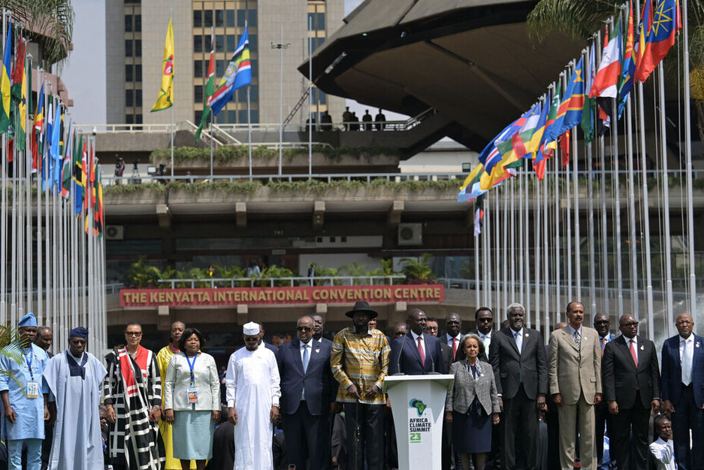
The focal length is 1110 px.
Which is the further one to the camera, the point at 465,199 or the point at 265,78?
the point at 265,78

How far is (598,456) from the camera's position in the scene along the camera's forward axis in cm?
1345

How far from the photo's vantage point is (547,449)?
1366 centimetres

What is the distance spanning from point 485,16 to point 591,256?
1941 centimetres

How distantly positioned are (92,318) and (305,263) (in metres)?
13.4

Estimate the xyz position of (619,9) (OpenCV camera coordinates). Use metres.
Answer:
(5.81, -4.89, 24.25)

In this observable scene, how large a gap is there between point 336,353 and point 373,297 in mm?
25163

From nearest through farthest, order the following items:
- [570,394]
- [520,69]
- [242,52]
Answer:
[570,394] → [242,52] → [520,69]

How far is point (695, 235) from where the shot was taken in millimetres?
40362

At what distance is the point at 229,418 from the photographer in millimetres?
12615

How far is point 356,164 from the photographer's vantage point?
5024 cm

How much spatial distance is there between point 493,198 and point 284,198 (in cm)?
857

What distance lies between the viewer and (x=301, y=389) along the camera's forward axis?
42.1 ft

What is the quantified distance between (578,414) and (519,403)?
0.68m

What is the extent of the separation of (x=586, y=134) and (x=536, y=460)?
9975 millimetres

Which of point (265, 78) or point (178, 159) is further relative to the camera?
point (265, 78)

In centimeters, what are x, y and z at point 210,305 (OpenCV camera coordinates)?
(-477, 238, 3759)

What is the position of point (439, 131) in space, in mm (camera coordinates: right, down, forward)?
(4082, -4815, 51799)

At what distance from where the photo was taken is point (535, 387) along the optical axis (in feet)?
42.0

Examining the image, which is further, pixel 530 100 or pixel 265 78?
pixel 265 78

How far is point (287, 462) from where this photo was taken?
13671 millimetres

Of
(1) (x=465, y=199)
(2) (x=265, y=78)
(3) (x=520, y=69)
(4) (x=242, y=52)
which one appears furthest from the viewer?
(2) (x=265, y=78)

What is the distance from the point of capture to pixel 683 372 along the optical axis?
12768 mm
